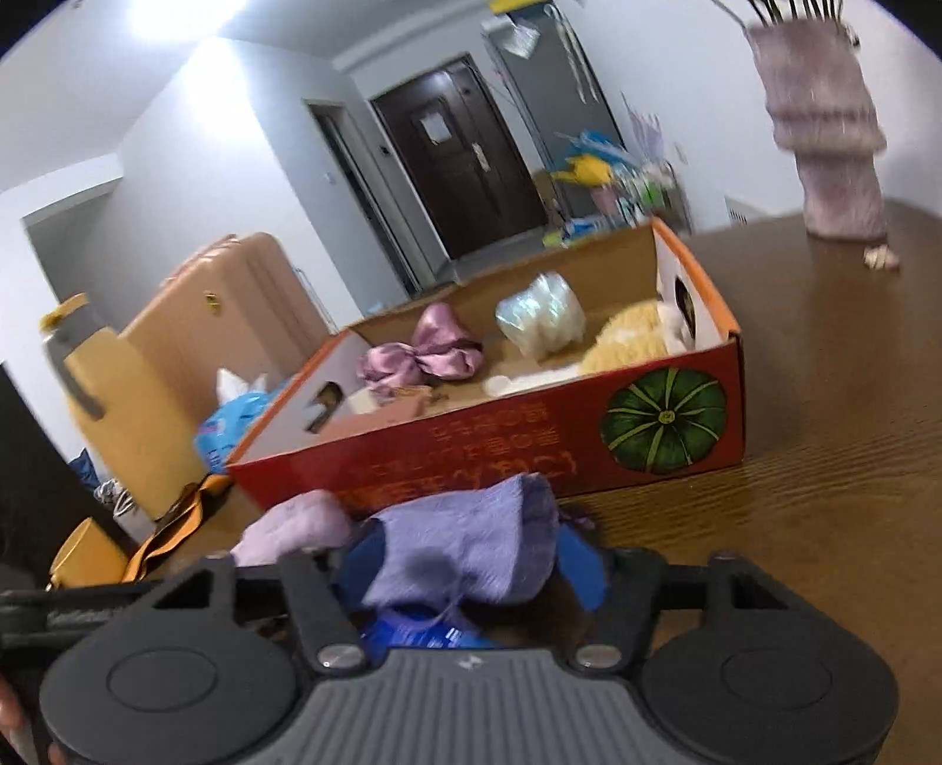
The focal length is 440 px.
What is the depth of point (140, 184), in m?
2.296
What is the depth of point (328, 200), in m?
2.735
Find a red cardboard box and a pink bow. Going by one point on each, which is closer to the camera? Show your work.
Red cardboard box: pixel (665, 418), depth ≈ 18.1 cm
Pink bow: pixel (443, 352), depth ≈ 37.8 cm
Depths: 18.1 < 37.8
Closer to the camera: red cardboard box
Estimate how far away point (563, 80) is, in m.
2.118
